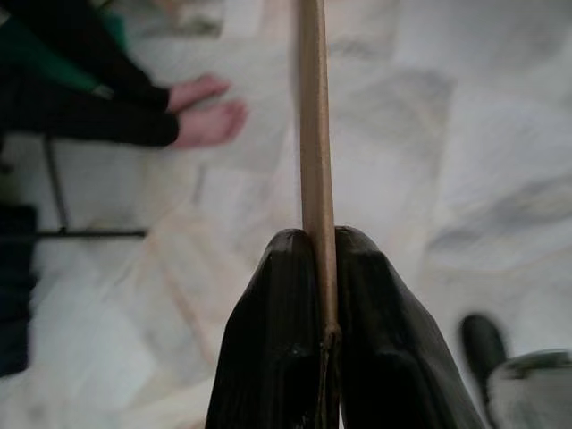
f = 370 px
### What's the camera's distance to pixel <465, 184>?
I'd say 26.3 in.

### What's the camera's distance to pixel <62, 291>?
I'd say 38.2 in.

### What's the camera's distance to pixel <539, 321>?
I'd say 23.5 in.

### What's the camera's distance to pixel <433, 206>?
I'd say 26.7 in.

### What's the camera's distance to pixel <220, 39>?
I'd say 35.4 in.

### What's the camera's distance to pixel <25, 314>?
I'd say 37.8 in.

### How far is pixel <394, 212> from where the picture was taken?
The depth is 27.5 in.

